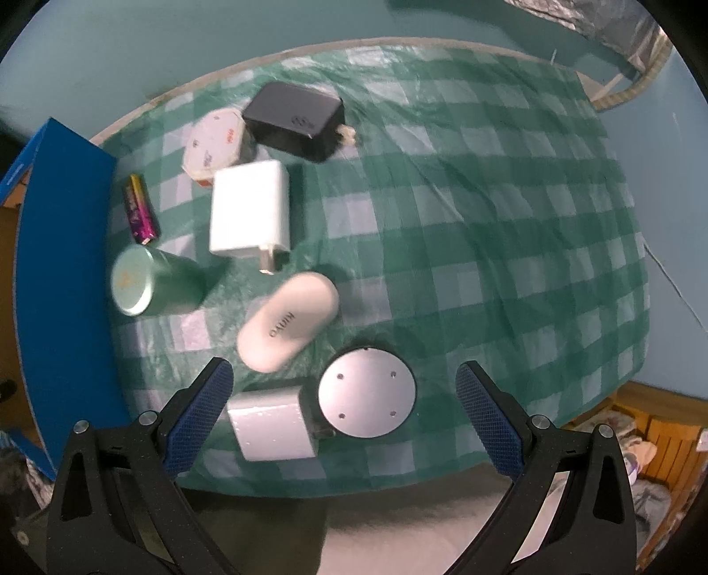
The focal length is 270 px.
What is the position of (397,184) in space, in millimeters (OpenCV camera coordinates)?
(49, -90, 228)

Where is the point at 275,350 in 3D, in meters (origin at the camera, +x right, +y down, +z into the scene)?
(-0.048, 0.046, 0.189)

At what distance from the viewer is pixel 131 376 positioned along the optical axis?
0.228m

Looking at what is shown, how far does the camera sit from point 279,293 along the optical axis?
0.191 metres

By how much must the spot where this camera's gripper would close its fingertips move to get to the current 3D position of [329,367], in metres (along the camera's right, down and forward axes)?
(-0.011, 0.022, 0.060)

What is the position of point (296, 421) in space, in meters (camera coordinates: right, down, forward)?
(-0.035, 0.102, 0.187)

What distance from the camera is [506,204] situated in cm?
22.2

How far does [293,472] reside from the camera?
0.712ft

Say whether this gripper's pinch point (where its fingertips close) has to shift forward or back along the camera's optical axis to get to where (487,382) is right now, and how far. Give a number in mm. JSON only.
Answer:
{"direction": "back", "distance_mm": 42}

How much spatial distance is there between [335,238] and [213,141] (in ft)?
0.461

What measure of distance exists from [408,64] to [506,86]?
0.440 ft

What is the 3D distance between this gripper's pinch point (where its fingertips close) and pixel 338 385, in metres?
0.069

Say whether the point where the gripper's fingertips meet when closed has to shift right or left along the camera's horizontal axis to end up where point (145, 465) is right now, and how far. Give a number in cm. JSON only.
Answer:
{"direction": "left", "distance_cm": 5.2}

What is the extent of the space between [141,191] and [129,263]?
14.2 centimetres

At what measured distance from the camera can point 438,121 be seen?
22.8 centimetres

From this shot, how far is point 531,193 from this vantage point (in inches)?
8.81

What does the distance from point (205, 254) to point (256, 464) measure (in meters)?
0.211

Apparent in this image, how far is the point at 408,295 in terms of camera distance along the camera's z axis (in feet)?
0.733

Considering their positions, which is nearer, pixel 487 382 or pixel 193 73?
pixel 487 382

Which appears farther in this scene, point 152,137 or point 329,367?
point 152,137

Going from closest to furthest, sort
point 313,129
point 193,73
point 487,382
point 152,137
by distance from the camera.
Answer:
point 487,382 < point 313,129 < point 193,73 < point 152,137

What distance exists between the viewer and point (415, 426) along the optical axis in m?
0.219

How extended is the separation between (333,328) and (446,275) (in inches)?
4.19

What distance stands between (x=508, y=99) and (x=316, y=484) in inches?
18.99

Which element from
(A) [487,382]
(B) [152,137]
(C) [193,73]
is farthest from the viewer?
(B) [152,137]

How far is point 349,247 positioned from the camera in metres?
0.226

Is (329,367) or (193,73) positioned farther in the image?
(193,73)
